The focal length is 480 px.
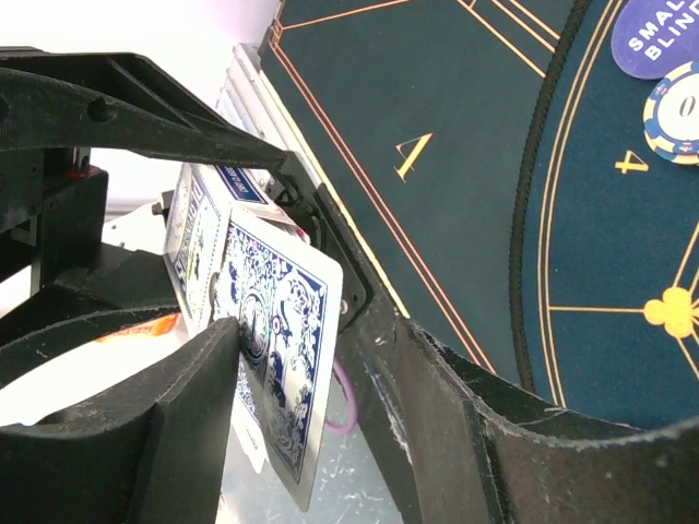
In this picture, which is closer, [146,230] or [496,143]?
[496,143]

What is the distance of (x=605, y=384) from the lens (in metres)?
0.265

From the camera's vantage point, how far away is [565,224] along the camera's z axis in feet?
0.913

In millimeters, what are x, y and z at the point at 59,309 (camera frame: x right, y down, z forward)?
(-116, 19, 181)

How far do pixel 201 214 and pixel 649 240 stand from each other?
0.217 meters

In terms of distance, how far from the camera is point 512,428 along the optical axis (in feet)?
0.208

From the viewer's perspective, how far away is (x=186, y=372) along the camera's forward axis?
93 millimetres

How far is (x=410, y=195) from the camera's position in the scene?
378 millimetres

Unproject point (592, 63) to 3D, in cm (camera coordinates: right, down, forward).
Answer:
(13.0, -10.6, 26.2)

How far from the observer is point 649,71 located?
23.7 cm

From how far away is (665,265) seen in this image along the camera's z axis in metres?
0.240

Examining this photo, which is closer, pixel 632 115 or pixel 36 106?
pixel 36 106

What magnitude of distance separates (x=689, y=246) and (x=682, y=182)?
3.0 centimetres

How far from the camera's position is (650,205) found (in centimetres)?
24.4

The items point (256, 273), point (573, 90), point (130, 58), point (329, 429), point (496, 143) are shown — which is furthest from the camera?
point (329, 429)

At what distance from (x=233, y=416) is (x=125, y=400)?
0.247 ft

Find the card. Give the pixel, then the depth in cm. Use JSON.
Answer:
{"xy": [281, 328], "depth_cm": 12.9}
